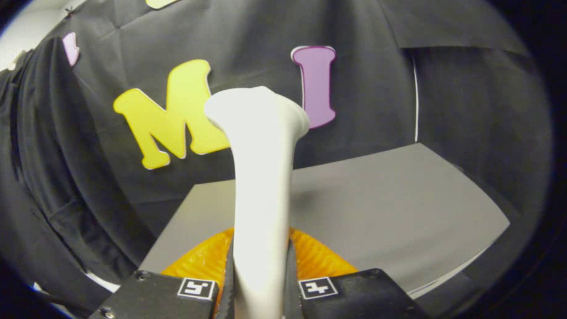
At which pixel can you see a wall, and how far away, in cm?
(244, 18), 39.6 centimeters

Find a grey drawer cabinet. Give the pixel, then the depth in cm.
not in the image

